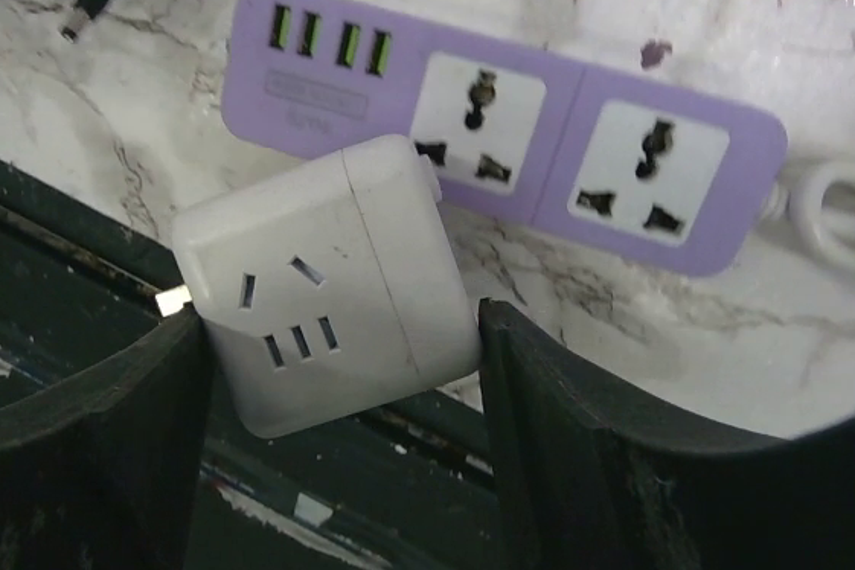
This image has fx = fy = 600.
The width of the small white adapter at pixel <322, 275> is 0.057 m.
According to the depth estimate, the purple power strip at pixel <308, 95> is 0.181 m from the camera.
